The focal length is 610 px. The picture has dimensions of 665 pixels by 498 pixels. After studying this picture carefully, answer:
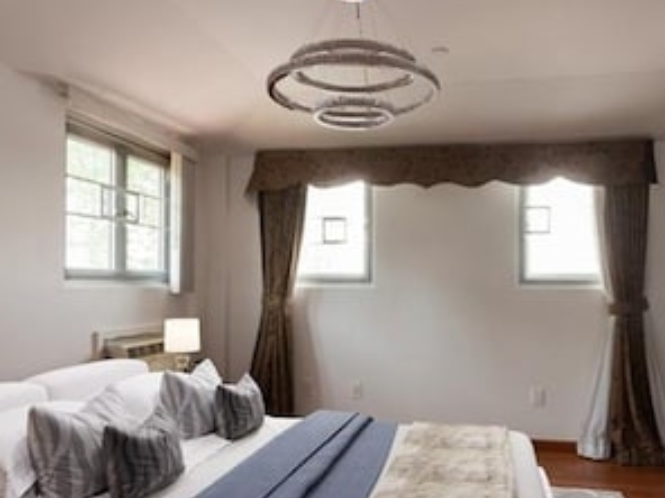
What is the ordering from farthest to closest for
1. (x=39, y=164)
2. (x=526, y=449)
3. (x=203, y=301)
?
(x=203, y=301) > (x=39, y=164) > (x=526, y=449)

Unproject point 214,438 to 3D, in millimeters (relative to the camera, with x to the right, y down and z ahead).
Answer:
(-581, 965, 3092)

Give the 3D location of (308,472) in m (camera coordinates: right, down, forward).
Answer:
(-0.09, 0.90, 2.43)

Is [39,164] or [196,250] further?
[196,250]

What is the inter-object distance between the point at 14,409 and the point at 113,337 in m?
1.44

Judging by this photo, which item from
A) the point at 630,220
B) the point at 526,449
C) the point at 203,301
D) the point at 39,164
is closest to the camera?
the point at 526,449

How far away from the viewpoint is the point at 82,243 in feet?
13.0

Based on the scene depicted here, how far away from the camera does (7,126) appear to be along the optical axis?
10.8 feet

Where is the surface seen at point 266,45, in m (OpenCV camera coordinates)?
(-0.36, -1.16, 3.60)

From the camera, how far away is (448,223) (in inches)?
199

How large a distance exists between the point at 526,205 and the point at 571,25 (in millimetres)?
1969

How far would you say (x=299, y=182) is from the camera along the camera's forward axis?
5264 millimetres

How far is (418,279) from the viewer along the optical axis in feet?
16.8

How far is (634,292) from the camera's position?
4.60 meters

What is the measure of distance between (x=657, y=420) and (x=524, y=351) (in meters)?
1.12

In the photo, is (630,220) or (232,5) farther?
(630,220)

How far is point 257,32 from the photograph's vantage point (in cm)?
341

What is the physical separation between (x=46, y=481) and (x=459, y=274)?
3.55 metres

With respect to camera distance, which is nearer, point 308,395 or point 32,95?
point 32,95

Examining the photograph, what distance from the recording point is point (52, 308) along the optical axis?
3.59 metres

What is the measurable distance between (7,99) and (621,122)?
401cm

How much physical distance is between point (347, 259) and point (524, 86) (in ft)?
6.81

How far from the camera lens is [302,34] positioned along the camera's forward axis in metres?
3.41
